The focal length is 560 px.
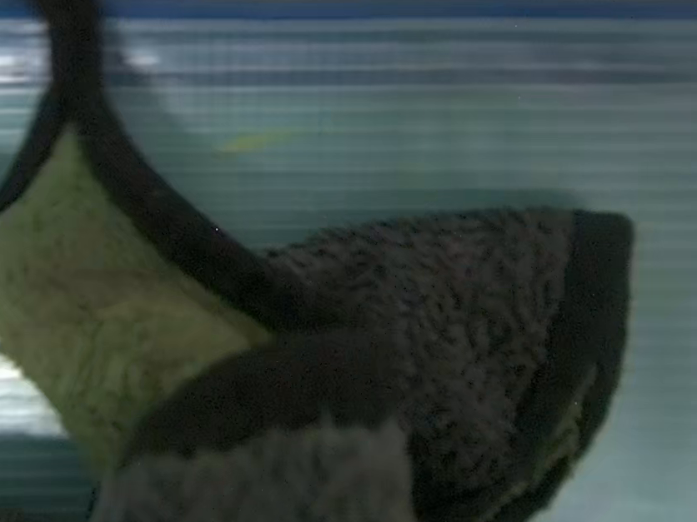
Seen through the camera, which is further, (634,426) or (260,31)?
(634,426)

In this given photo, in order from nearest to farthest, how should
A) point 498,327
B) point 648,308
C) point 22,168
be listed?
point 22,168 < point 498,327 < point 648,308

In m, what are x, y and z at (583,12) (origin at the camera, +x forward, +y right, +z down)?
(0.121, 0.043, -0.046)

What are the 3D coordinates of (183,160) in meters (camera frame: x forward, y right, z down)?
(0.102, -0.031, -0.018)

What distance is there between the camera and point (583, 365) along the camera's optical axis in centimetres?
11.8

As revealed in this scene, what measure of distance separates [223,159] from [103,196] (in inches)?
1.01

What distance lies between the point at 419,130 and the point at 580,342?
44mm

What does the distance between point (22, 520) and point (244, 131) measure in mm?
77

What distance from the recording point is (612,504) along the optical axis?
144mm

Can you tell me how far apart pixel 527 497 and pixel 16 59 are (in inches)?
4.67

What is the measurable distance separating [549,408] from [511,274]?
22mm

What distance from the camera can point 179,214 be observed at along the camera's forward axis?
92mm

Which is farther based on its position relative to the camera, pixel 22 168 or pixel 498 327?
pixel 498 327

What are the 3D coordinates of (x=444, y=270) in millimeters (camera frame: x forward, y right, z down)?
(111, 15, 1)

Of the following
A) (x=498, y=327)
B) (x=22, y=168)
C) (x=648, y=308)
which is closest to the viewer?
(x=22, y=168)

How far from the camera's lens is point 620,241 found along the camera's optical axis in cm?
12.1

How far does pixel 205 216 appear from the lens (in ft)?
0.314

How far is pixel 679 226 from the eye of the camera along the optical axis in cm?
13.6

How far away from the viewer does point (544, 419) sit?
0.382ft

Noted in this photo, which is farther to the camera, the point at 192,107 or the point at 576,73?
the point at 576,73

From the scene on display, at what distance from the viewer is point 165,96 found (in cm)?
9.8

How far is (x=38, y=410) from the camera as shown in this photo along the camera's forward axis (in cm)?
10.1

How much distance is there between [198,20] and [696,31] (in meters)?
0.096
